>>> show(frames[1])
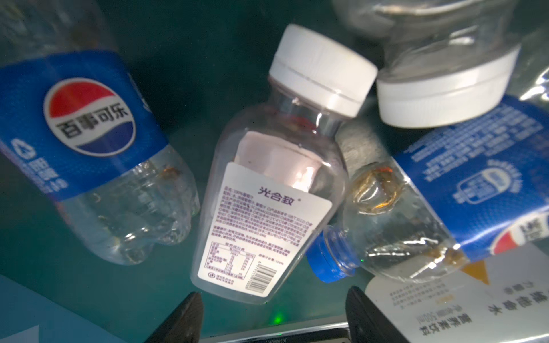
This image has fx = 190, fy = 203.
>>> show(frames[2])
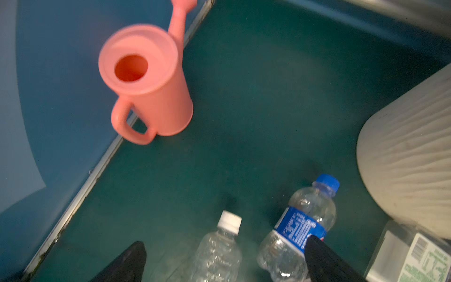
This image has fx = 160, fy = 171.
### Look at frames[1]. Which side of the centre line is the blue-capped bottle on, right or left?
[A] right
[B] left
B

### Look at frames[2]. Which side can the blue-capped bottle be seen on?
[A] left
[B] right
B

